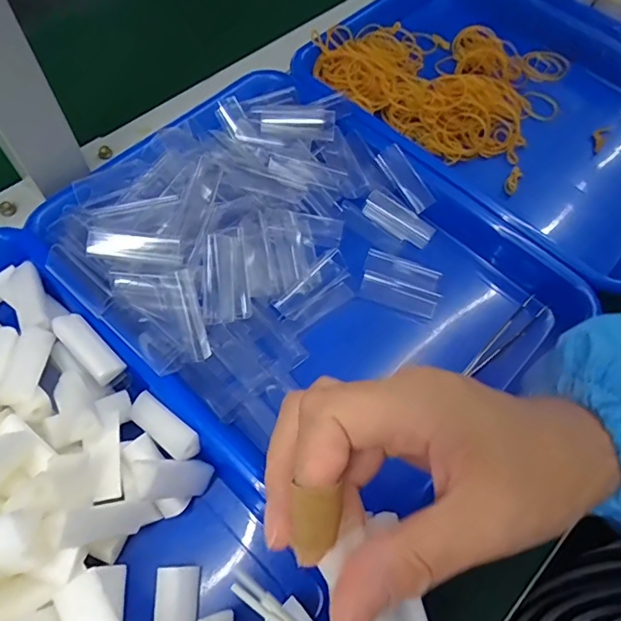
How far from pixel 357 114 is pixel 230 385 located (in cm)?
23.2

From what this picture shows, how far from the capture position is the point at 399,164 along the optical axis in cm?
36.5

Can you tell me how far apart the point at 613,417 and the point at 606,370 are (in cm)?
1.9

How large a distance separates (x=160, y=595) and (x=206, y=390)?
0.362 feet

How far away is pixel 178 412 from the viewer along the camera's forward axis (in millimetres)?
279

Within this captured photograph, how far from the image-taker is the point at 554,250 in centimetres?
34.6

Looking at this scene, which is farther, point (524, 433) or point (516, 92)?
point (516, 92)

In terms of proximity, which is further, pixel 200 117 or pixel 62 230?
pixel 200 117

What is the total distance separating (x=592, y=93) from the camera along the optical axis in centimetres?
47.0

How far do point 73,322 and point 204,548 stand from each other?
150mm

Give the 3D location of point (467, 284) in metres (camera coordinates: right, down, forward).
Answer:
(0.116, -0.019, 0.364)

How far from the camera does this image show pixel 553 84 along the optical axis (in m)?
0.461

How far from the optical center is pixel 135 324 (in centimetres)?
30.2

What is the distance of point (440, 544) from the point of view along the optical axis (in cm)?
16.1

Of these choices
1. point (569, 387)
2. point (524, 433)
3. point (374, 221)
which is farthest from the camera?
point (374, 221)

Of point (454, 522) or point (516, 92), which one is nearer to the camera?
point (454, 522)

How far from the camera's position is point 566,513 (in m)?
0.182

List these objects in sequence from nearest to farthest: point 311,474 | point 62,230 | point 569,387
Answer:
point 311,474, point 569,387, point 62,230

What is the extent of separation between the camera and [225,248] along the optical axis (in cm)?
32.4

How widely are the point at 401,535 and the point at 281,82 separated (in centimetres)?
36.1

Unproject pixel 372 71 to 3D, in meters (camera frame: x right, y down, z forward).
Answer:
(0.053, -0.203, 0.418)

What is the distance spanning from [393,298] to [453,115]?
0.175 m

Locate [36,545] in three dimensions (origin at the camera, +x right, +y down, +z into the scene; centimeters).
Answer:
(-12.0, 10.3, 21.5)
